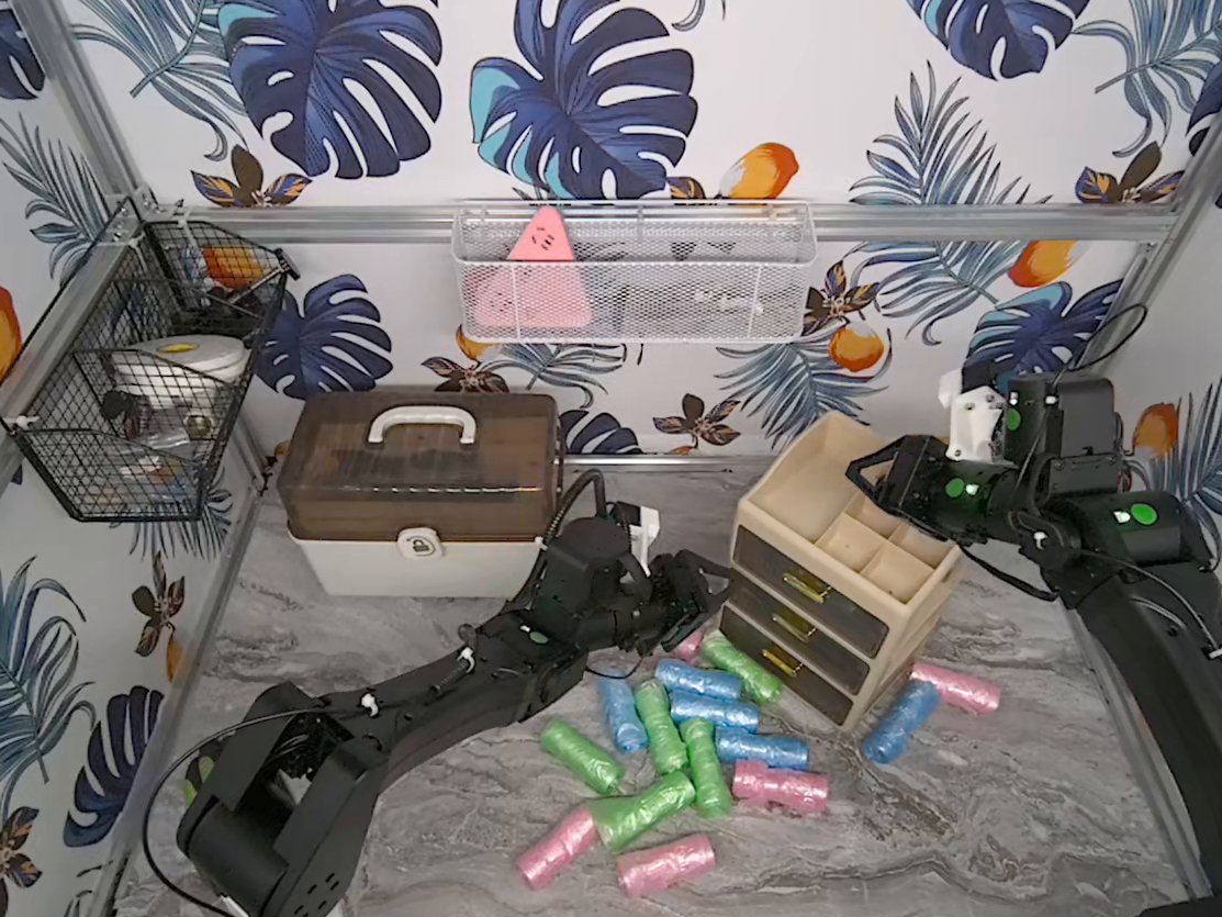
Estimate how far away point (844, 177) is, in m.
0.94
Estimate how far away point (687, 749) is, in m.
0.92
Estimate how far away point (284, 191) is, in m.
0.95
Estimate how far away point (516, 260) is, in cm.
92.5
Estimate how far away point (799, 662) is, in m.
0.93
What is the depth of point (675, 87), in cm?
86.0
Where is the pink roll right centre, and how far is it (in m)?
(798, 793), 0.887 m
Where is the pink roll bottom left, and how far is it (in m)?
(579, 827), 0.875 m
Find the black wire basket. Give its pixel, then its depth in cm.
(133, 389), 82.0 cm
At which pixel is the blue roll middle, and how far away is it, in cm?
(724, 706), 94.2 cm
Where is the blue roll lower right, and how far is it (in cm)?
(732, 746), 91.8 cm
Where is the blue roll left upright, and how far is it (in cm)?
(617, 694), 96.4 cm
